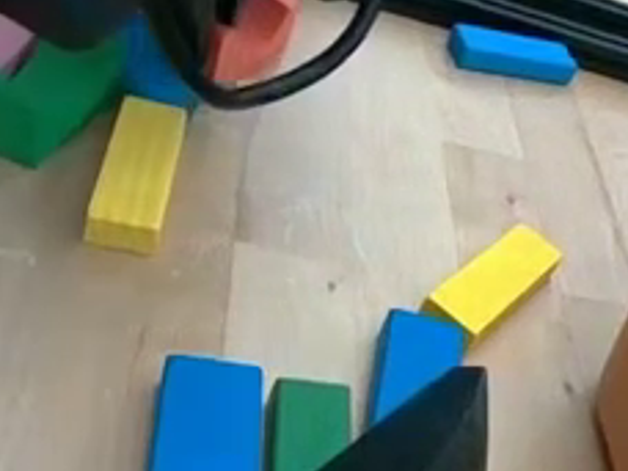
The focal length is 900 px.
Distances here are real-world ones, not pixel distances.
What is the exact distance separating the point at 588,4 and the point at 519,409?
331mm

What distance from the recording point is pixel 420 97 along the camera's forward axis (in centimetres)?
45.4

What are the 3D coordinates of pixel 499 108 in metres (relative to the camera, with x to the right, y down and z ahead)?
(0.099, -0.068, 0.470)

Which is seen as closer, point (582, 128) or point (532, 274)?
point (532, 274)

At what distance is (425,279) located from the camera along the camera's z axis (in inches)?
14.16

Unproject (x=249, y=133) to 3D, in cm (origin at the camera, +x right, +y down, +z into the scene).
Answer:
(-2.5, -4.3, 39.7)

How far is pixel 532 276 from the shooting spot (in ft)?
1.176

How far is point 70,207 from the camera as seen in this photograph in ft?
1.118

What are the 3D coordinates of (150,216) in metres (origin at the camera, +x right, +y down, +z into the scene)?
(-0.053, -0.006, 0.327)

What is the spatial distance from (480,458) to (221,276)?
24.2cm

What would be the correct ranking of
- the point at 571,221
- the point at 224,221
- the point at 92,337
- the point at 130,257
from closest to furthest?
the point at 92,337
the point at 130,257
the point at 224,221
the point at 571,221

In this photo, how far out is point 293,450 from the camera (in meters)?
0.272

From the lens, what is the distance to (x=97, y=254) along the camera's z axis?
0.328 m

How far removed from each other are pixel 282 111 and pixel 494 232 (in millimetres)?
110

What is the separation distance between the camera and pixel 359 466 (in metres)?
0.078

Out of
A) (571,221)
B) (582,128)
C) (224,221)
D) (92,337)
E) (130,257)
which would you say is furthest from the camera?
(582,128)

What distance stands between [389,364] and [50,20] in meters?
0.150

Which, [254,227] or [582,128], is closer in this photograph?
[254,227]

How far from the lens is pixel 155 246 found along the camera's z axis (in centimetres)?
33.0

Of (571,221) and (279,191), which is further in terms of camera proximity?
(571,221)

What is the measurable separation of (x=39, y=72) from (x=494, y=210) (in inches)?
7.50

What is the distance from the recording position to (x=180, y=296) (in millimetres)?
323

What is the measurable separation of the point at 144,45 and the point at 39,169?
2.56 inches
